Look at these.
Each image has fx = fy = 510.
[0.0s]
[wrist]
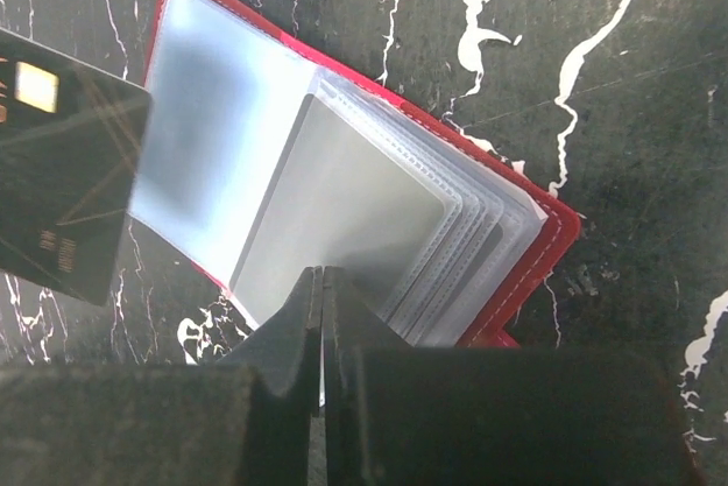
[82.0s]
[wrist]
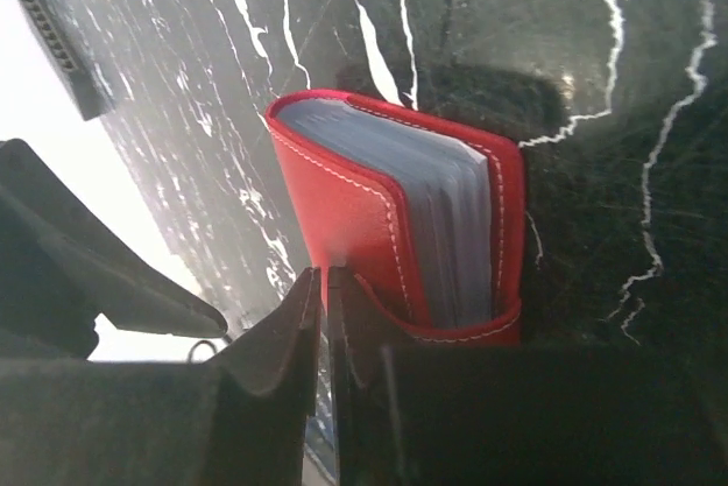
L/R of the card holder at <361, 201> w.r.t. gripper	right
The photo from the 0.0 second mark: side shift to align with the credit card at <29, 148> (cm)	left: 7.2
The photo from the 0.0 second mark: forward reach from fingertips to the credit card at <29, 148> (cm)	1.7
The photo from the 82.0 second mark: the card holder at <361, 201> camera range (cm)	11.8
